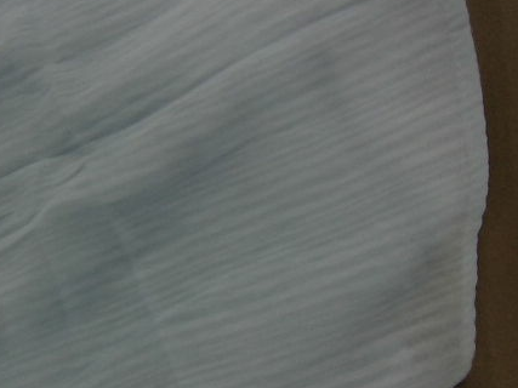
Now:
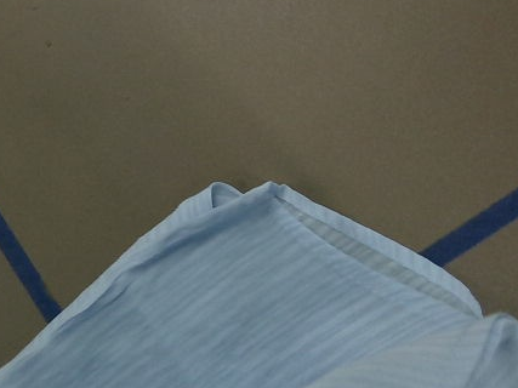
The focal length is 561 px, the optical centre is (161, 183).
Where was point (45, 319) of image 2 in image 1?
out of view
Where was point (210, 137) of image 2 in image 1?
out of view
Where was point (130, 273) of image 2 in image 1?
out of view
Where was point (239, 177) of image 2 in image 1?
out of view
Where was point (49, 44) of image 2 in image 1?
out of view
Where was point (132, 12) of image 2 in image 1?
out of view
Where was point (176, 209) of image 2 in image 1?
out of view
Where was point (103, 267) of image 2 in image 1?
out of view
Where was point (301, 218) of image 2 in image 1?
out of view
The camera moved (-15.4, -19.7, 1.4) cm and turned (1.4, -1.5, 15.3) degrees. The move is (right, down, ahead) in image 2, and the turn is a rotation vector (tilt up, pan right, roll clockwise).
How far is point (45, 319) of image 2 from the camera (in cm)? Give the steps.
Same point in image 1: out of view, so can't triangulate
Depth ~ 26.8 cm
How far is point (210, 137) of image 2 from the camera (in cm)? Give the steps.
Same point in image 1: out of view, so can't triangulate
Depth ~ 25.9 cm
